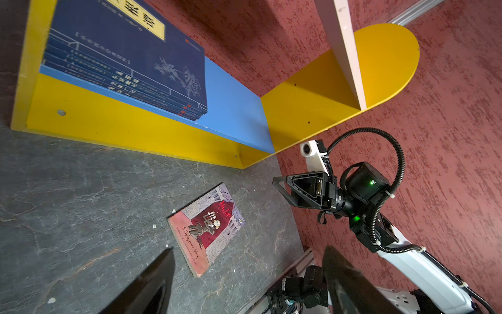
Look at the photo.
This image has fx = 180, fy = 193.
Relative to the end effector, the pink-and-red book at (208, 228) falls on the left.
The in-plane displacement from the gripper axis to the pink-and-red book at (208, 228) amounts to 9.5 cm left and 25.2 cm down.
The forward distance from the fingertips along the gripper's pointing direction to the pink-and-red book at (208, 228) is 25.0 cm.
